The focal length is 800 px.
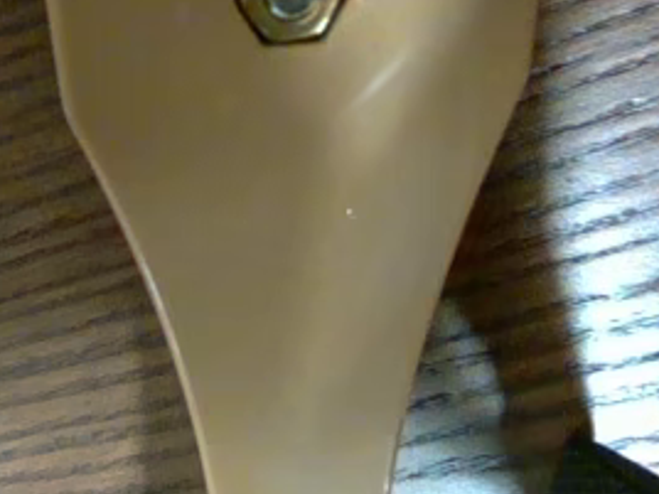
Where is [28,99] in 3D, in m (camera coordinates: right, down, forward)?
(-0.028, -0.014, 0.071)

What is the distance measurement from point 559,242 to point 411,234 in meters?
0.028

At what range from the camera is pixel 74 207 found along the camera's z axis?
77 millimetres

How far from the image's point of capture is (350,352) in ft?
0.234

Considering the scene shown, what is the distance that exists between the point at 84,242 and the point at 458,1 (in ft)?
0.143

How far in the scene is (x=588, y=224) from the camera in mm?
88

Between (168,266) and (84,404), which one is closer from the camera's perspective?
(168,266)

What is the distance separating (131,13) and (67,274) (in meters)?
0.037

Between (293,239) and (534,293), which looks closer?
(293,239)

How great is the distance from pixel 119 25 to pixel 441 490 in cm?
7.3

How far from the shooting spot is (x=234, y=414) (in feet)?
0.237

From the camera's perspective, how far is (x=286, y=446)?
7.5 cm

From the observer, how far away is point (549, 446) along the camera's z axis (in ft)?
0.338

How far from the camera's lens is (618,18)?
3.07 inches

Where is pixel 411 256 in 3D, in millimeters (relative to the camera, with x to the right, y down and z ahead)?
(6, 1, 68)

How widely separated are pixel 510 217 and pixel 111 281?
4.1 centimetres

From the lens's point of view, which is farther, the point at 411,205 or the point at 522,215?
the point at 522,215

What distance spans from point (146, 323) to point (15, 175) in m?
0.022

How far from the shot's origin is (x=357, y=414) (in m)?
0.075

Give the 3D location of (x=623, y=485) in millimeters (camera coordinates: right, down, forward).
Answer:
(29, 24, 90)

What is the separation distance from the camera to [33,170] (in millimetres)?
74
